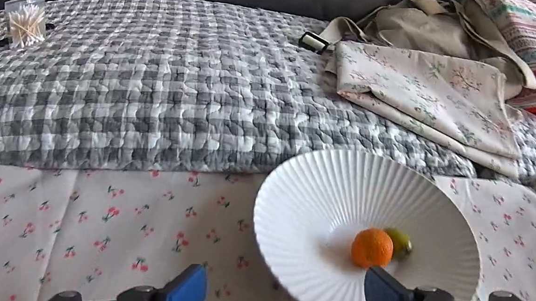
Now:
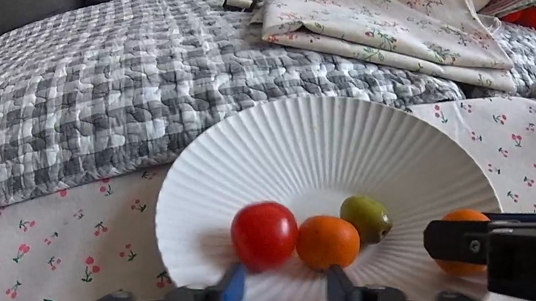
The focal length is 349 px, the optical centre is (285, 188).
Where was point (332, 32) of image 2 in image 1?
[390, 101]
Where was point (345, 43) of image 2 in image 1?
[398, 112]
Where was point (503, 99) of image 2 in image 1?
[505, 184]
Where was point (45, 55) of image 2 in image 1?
[141, 41]
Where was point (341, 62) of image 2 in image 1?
[390, 127]
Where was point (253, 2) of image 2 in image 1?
[325, 45]
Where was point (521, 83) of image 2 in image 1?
[523, 172]
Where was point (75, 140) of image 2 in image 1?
[176, 134]
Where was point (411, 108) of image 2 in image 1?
[434, 177]
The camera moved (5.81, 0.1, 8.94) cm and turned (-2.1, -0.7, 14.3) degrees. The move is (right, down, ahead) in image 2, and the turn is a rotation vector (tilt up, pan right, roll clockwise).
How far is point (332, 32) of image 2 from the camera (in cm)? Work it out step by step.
Same point in image 1: (390, 101)
Lens distortion: too large to triangulate
Depth ≈ 32.3 cm
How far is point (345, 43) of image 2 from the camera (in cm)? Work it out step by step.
Same point in image 1: (398, 112)
Lens distortion: too large to triangulate
Depth ≈ 32.8 cm
